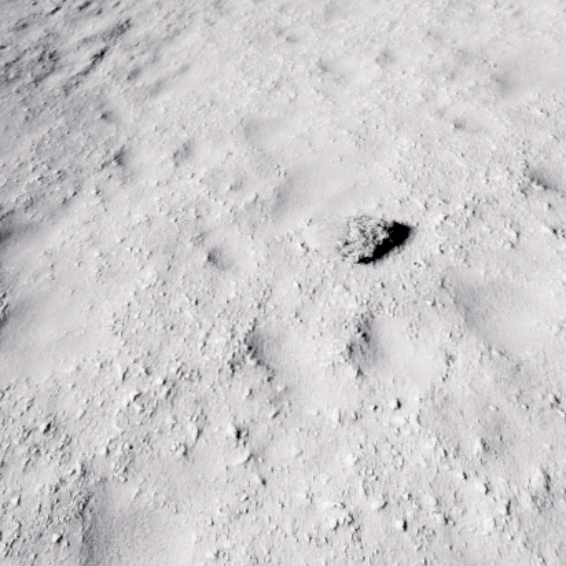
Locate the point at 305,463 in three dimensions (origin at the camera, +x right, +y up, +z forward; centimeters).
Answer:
(16, -154, 414)

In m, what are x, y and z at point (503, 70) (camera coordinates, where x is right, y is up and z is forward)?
(3.55, 3.50, 7.37)

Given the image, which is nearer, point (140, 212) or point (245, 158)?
point (140, 212)

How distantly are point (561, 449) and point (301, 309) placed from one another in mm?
2461

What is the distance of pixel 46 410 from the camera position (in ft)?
14.3

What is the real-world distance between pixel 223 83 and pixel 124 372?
19.3 feet

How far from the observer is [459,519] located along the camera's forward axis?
390 centimetres

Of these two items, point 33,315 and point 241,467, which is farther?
point 33,315

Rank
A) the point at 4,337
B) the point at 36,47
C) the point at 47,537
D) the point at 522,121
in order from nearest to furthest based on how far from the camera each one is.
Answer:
the point at 47,537 → the point at 4,337 → the point at 522,121 → the point at 36,47

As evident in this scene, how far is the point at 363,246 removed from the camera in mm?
5372

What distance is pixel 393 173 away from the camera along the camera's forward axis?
6183 millimetres

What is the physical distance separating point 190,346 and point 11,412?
6.28 feet

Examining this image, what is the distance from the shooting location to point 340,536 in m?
3.83

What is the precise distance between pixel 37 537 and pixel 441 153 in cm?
639

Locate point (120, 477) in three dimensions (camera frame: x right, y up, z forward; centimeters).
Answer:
(-149, -173, 404)

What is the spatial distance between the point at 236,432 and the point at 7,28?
10.9 metres

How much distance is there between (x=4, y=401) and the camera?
4392 millimetres

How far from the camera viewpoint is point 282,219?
5.85 m

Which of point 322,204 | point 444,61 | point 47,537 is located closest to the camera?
point 47,537

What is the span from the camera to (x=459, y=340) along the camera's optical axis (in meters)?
4.74

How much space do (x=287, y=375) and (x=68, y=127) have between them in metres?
6.01

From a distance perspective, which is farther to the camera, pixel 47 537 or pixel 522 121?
pixel 522 121

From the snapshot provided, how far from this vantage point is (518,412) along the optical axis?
433cm
